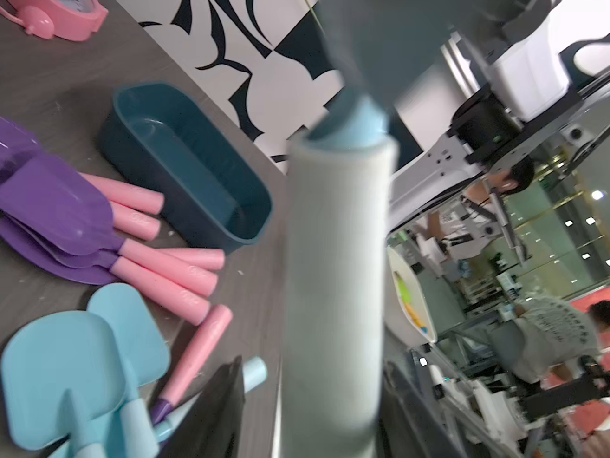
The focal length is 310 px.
Depth-wise, along the approach, the pale handle at (x=168, y=294) lies in front of the fingers by 184 millimetres.
In the photo, the pale handle at (x=168, y=294) is found to the left of the gripper.
